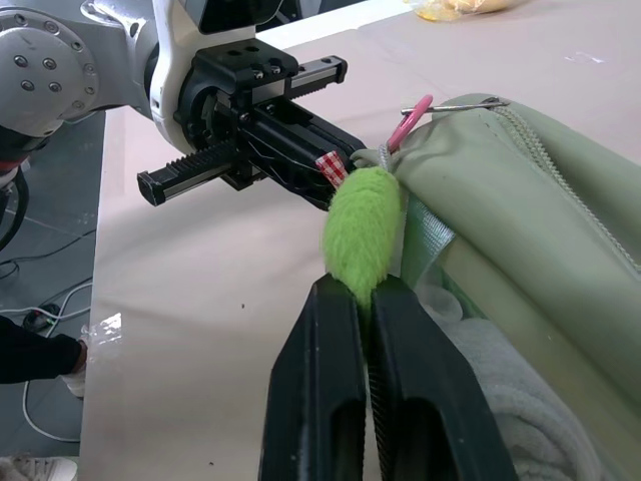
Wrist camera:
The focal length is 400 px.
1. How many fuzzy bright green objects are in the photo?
There is one fuzzy bright green object.
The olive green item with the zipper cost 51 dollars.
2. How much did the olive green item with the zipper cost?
It cost 51 dollars.
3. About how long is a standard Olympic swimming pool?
A standard Olympic swimming pool is 50 metres long.
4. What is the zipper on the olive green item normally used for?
It is used to open and close the item.
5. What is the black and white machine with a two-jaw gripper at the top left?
A robot arm
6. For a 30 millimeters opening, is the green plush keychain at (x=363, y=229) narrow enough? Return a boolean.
true
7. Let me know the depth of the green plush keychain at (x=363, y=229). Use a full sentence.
In camera coordinates, the green plush keychain at (x=363, y=229) has a depth of 89 millimeters.
